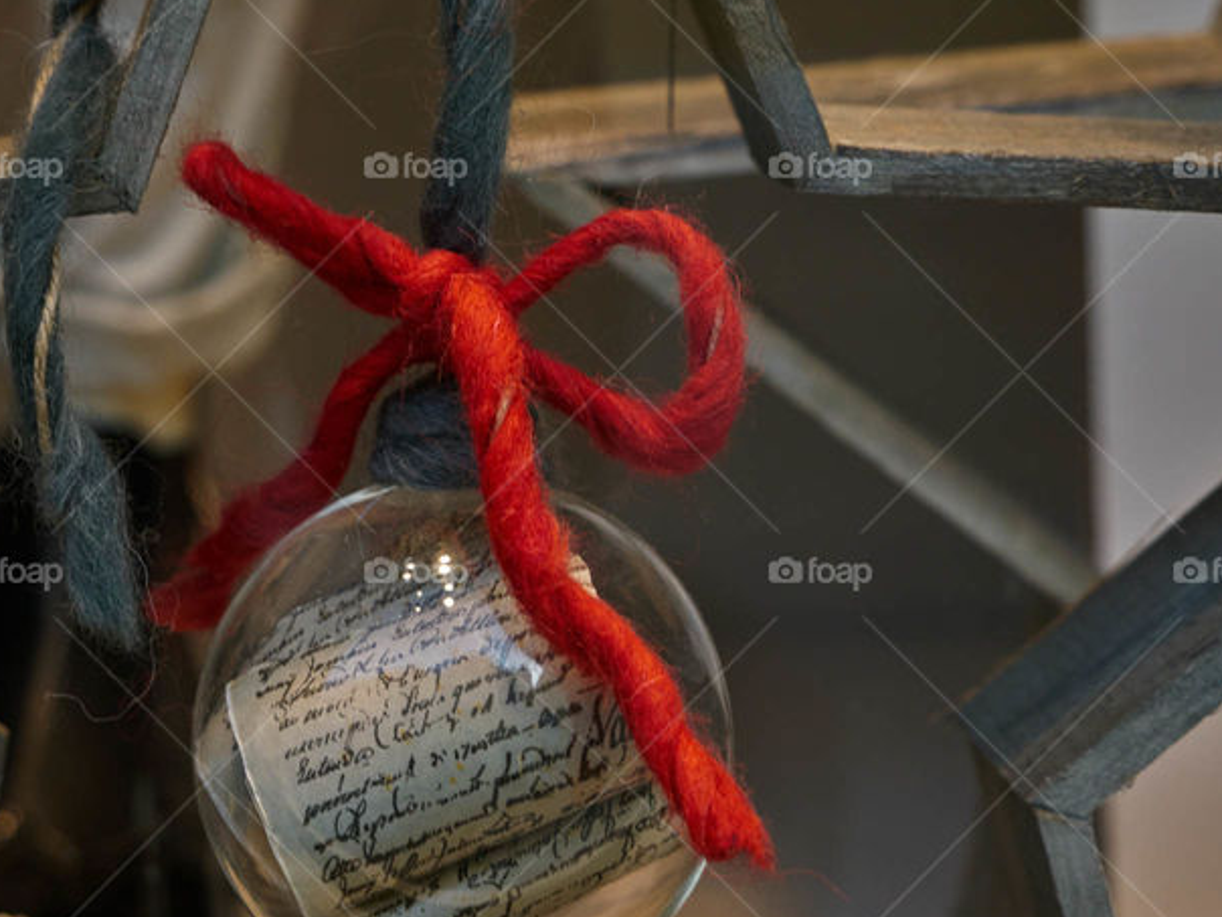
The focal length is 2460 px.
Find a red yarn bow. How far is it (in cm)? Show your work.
Position in the image: (502, 440)
Edge pixels: (217, 142), (769, 865)
Size in pixels = √((769 - 217)² + (865 - 142)²) = 910 px
Physical size ≈ 13.3 cm
Depth = focal length × physical size / size in pixels = 2460 × 13.3 / 910 = 36.0 cm
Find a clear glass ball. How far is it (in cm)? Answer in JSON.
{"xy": [442, 758], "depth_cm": 35.5}
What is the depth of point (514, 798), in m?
0.36
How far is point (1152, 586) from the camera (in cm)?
43.5
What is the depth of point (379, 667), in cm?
35.9
